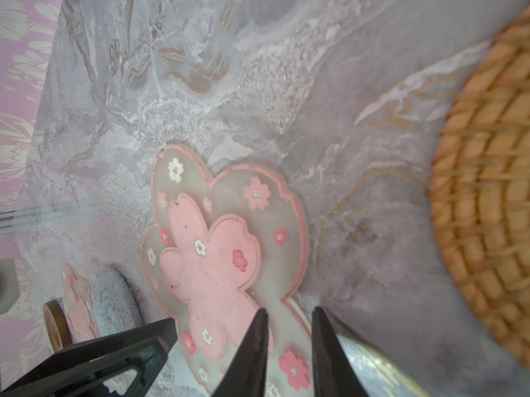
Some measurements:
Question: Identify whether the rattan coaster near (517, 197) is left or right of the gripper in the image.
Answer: right

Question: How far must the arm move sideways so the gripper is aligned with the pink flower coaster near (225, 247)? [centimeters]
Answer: 3.3 left

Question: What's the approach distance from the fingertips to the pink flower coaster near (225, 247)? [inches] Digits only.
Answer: 1.4

